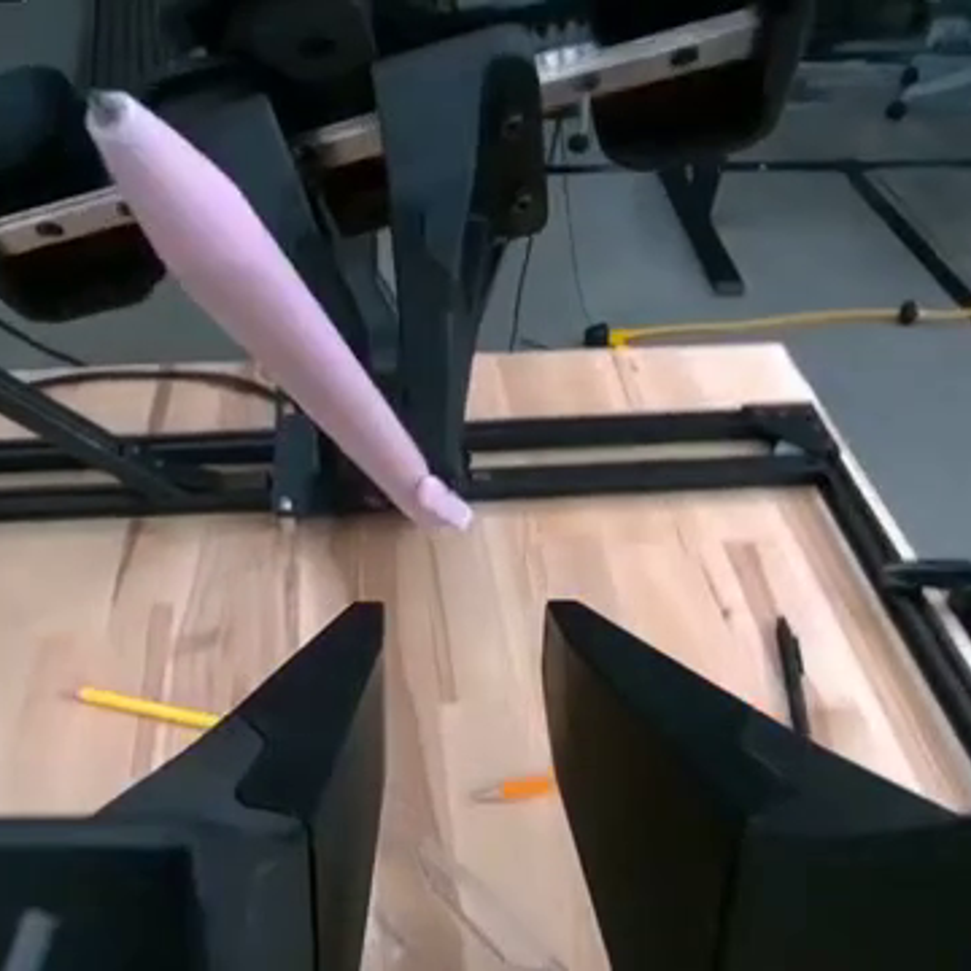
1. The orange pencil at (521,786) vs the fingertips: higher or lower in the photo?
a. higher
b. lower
b. lower
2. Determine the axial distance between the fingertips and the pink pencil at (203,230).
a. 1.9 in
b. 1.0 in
b. 1.0 in
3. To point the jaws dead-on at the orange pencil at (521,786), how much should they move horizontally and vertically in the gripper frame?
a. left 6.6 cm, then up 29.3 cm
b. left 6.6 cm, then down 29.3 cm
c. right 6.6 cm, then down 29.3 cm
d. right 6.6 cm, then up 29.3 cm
c. right 6.6 cm, then down 29.3 cm
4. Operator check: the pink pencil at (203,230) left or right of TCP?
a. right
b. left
b. left
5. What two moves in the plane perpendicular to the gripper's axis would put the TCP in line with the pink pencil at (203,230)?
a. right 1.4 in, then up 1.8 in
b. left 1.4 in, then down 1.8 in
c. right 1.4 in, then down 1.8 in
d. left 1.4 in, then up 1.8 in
d. left 1.4 in, then up 1.8 in
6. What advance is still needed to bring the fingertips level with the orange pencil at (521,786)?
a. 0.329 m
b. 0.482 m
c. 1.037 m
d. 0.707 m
a. 0.329 m
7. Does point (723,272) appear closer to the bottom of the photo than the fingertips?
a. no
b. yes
a. no
